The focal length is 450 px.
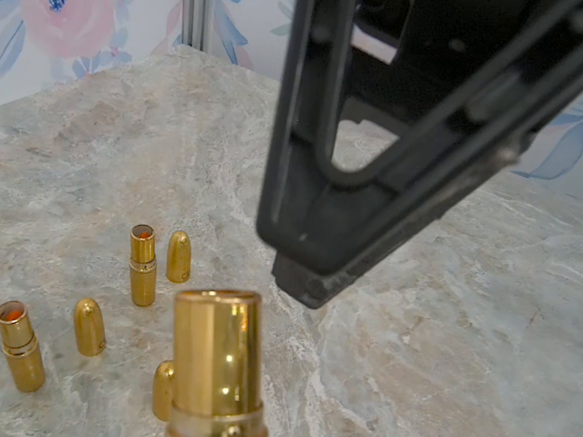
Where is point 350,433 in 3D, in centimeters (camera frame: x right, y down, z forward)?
(3.6, 12.7, 28.2)

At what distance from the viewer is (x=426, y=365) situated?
13.39 inches

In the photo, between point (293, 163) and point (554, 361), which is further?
point (554, 361)

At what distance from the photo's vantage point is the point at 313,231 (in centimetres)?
7.9

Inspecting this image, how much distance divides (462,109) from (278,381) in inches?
9.94

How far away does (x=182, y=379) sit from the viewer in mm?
75

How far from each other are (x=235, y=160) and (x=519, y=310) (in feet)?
0.986

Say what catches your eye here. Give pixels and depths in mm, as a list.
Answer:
- uncapped gold lipstick (213,400): 73 mm

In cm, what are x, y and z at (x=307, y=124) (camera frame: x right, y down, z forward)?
(0.2, -1.5, 8.2)

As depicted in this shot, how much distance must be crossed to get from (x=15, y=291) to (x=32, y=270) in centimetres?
2.3

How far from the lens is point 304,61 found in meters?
0.082

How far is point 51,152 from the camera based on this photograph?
45.2cm

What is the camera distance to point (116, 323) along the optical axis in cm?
30.6

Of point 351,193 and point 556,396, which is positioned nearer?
point 351,193

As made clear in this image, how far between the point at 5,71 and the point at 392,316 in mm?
508

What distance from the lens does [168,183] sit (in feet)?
1.486

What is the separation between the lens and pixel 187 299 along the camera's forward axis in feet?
0.249

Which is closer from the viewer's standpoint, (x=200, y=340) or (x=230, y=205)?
(x=200, y=340)
